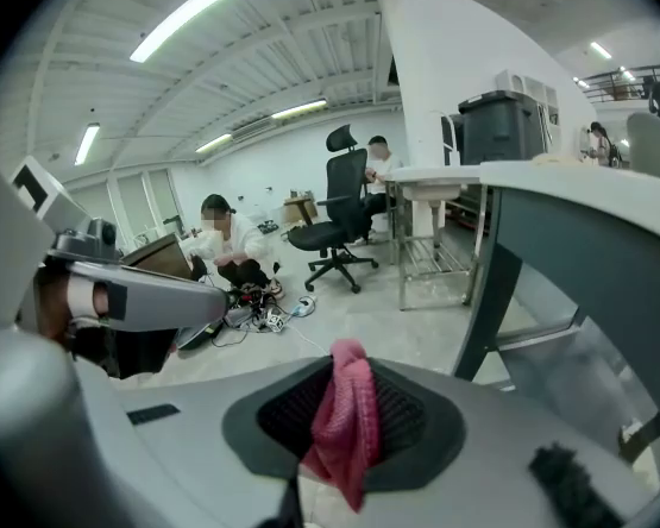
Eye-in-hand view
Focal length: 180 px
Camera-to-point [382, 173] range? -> 5.8 ft, roughly.
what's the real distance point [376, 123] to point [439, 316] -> Around 14.7 ft.
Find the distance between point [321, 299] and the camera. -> Roughly 4.3 ft.
